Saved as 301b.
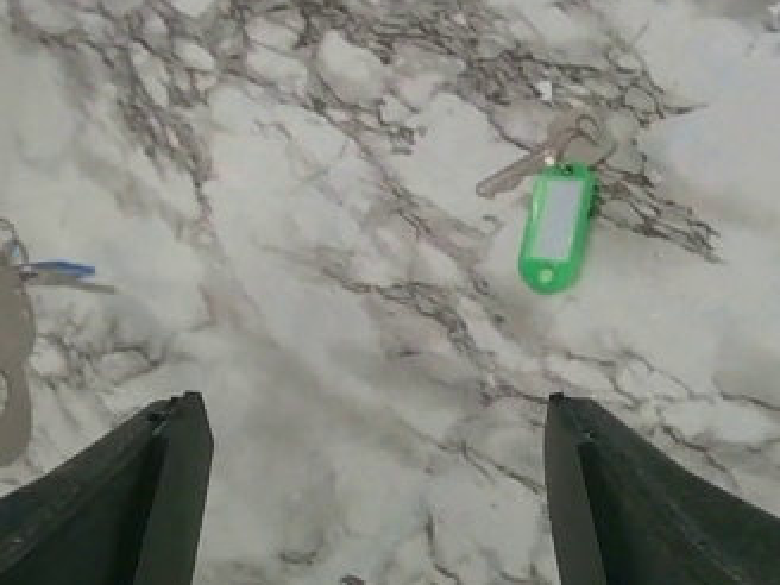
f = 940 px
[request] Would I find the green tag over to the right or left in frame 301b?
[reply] right
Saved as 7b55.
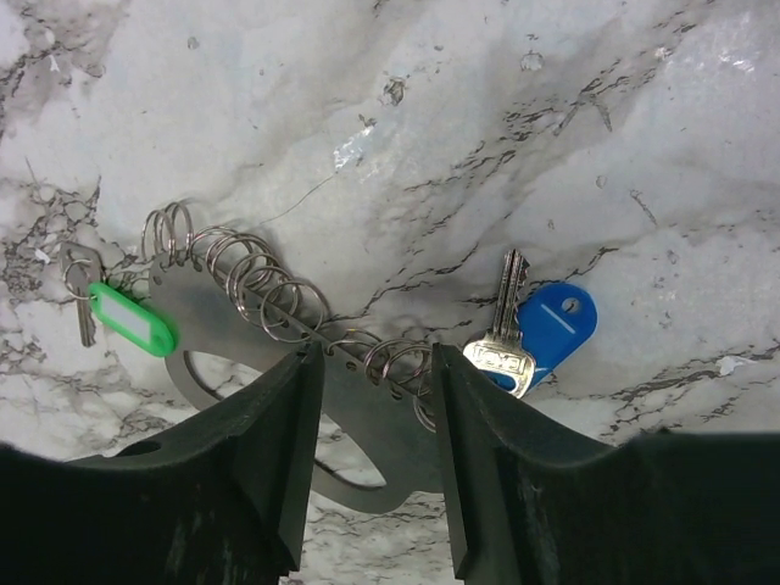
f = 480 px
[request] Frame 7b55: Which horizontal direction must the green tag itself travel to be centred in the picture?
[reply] right
